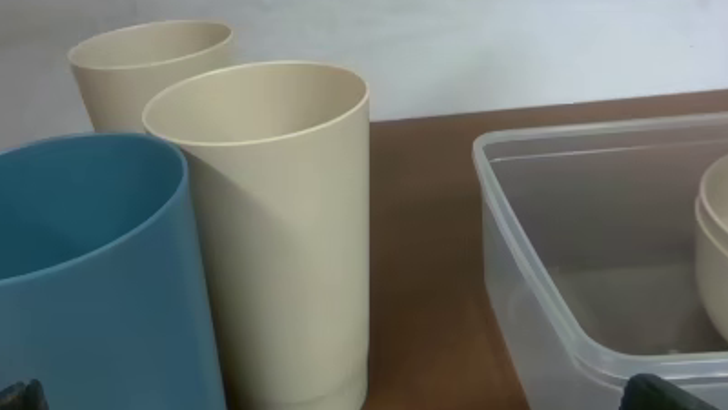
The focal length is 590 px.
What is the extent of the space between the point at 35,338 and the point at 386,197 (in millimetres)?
354

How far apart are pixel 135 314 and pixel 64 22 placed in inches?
19.66

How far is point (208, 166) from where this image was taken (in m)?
0.21

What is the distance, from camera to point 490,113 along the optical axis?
64.0 cm

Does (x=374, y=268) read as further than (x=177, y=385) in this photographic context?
Yes

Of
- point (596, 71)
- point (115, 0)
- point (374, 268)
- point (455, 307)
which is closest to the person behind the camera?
point (455, 307)

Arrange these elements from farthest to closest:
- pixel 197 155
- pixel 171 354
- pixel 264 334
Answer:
pixel 264 334 → pixel 197 155 → pixel 171 354

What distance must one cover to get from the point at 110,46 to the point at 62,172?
165mm

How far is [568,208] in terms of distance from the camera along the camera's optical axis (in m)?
0.37

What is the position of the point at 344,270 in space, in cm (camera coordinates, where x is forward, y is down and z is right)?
(25.3, 2.8, -0.9)

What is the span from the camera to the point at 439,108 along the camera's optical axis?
2.136 feet

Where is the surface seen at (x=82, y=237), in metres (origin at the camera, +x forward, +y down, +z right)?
(0.242, 0.014, -0.117)

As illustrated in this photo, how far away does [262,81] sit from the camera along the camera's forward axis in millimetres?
283

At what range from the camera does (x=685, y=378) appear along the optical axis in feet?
0.67

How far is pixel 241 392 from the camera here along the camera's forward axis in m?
0.29

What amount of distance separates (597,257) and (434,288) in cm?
11.0

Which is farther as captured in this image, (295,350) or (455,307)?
(455,307)

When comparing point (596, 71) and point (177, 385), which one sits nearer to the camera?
point (177, 385)

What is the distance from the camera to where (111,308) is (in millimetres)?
168

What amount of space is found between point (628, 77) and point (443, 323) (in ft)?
1.43

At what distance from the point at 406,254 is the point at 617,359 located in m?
0.23

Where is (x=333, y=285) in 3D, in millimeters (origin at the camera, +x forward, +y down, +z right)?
(252, 34, -13)

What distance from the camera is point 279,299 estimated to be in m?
0.25
